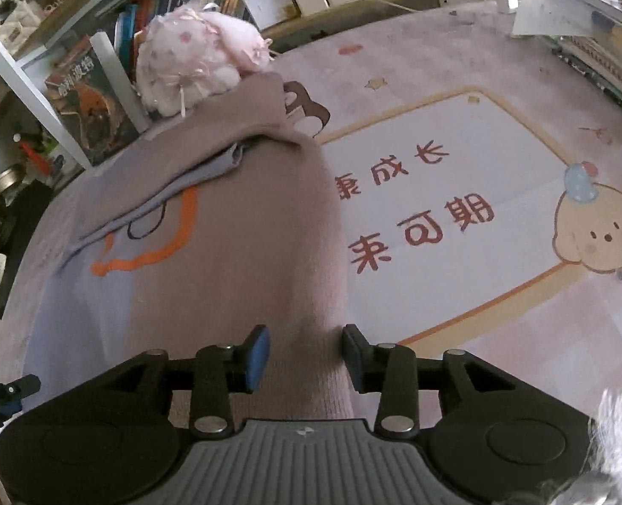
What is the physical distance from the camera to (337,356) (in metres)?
0.136

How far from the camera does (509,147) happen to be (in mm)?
199

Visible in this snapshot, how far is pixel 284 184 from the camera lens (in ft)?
0.799

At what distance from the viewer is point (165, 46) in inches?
14.60

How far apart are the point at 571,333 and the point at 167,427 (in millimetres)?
179

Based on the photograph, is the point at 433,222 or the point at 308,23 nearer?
the point at 433,222

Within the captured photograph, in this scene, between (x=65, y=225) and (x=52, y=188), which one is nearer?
(x=65, y=225)

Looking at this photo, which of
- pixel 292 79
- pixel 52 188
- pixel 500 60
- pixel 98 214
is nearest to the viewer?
pixel 500 60

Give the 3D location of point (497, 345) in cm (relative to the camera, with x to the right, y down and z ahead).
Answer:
(9.5, 4.7, 13.6)

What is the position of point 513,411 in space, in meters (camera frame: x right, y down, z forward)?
(0.045, 0.034, 0.053)

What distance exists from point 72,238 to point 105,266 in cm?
14.4

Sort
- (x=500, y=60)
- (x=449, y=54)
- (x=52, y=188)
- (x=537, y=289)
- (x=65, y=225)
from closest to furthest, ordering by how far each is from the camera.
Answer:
1. (x=537, y=289)
2. (x=500, y=60)
3. (x=449, y=54)
4. (x=65, y=225)
5. (x=52, y=188)

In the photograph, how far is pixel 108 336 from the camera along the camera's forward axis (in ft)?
0.677

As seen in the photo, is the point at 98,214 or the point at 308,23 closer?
the point at 98,214

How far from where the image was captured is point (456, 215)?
0.609 ft

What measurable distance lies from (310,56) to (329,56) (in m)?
0.037

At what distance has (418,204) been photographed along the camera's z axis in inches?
7.91

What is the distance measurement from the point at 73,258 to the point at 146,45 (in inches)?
13.52

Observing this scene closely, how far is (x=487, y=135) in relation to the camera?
0.213 metres

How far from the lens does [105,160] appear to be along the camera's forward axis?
515 millimetres

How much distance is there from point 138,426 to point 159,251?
0.235 m

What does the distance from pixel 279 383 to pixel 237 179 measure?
19.2 cm

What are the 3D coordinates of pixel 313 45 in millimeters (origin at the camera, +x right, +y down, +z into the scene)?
(7, -345, 449)
